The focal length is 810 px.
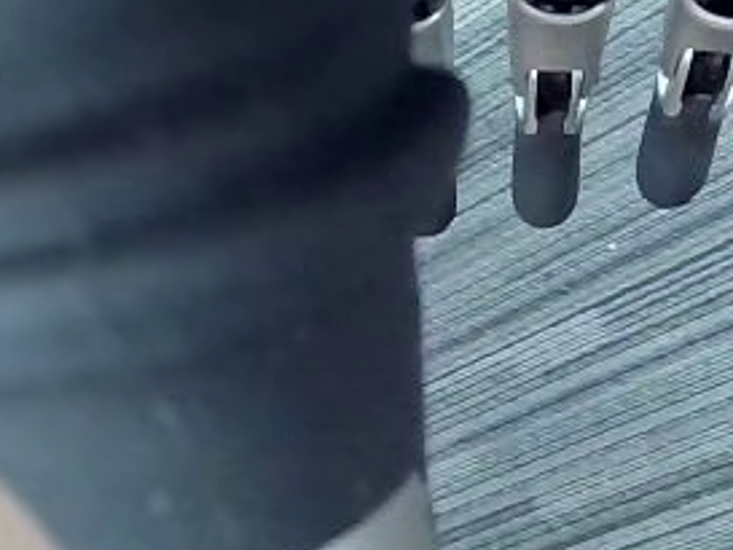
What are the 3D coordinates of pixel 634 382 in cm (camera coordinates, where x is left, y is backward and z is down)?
(-19.4, -56.9, 7.7)

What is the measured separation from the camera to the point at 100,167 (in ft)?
0.139

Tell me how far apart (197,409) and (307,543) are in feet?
0.038

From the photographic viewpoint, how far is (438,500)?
0.632 metres

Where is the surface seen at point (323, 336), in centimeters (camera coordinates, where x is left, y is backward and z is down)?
(0.3, -4.8, 0.4)

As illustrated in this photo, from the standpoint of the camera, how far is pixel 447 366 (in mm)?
641

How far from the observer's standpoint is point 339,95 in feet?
0.153

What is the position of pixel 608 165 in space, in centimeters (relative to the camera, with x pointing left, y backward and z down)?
(-17.7, -59.9, -8.1)

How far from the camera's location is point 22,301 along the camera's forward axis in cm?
4.4

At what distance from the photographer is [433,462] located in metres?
0.637

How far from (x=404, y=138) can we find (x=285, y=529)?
0.99 inches

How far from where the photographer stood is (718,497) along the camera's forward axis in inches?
20.91

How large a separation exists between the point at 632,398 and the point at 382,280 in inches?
21.99

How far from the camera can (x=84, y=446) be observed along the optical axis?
0.156 ft

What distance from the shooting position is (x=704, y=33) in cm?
13.9

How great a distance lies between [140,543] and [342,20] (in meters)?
0.033
